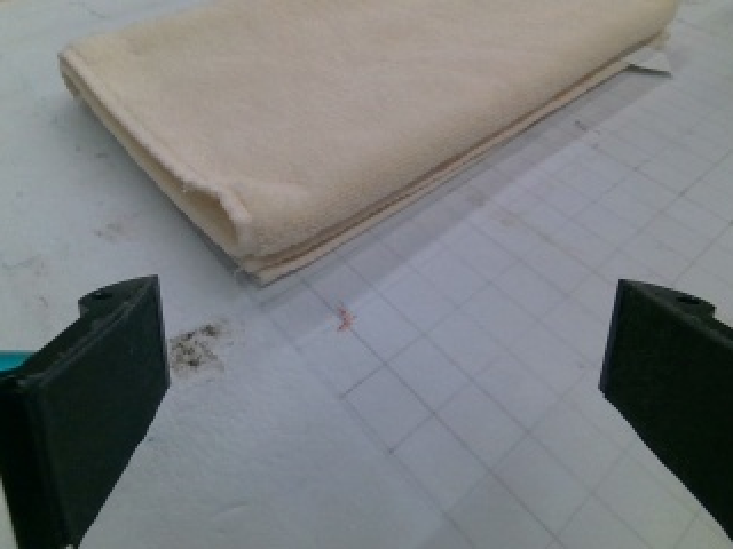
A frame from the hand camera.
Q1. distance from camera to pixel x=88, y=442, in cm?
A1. About 6.6 centimetres

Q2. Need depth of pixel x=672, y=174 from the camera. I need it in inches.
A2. About 10.3 inches

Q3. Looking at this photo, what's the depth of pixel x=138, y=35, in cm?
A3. About 24.7 centimetres

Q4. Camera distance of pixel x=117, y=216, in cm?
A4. About 20.7 centimetres

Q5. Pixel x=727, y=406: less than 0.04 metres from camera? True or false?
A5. False

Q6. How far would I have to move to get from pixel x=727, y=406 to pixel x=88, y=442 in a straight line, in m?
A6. About 0.090 metres

